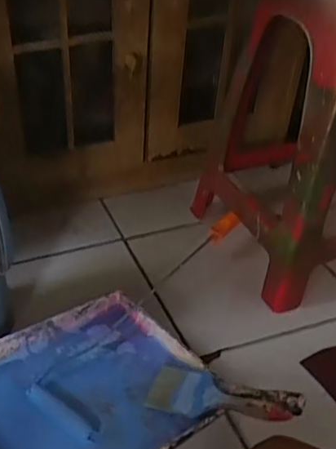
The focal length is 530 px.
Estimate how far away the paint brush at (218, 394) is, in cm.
71.6
